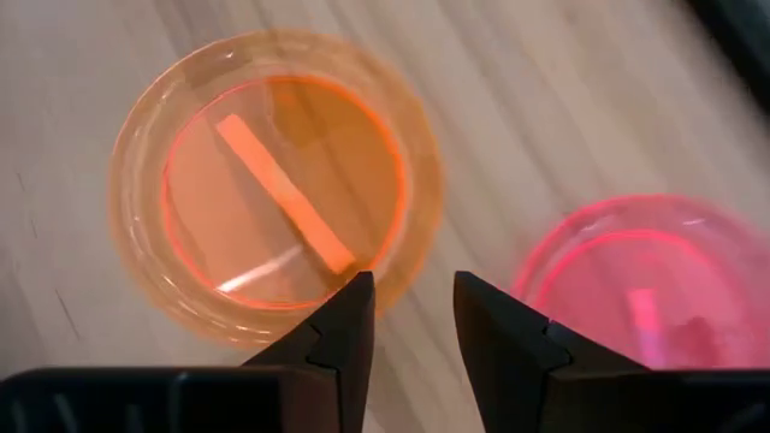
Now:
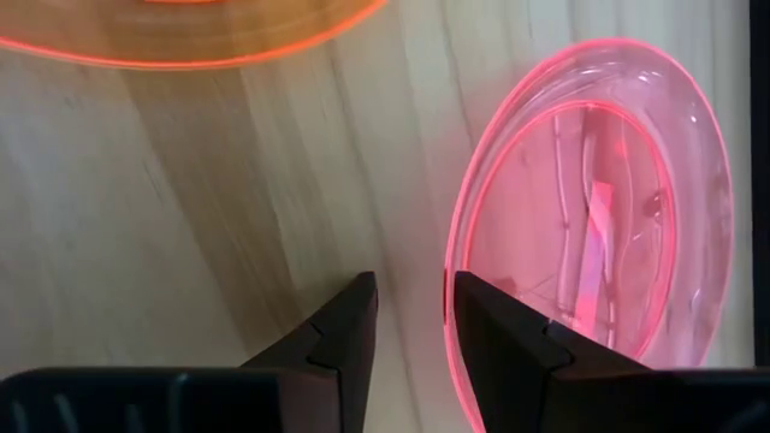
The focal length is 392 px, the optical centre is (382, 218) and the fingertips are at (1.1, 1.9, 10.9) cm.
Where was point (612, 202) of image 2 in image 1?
[657, 299]
